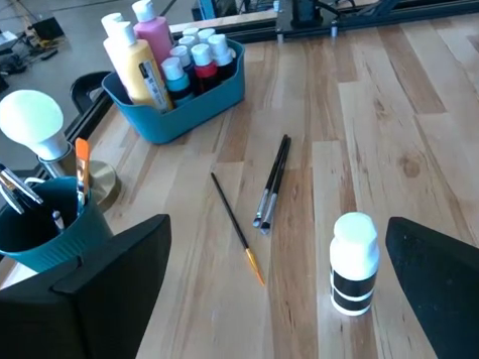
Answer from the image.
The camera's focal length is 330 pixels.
In the left-right direction, the black label at (353,288) is displaced from the claw by 63 mm right.
From the hand camera's perspective, the black label at (353,288) is offset from the gripper centerline by 98 mm down.
From the lens, the black label at (353,288) is about 234 mm away.
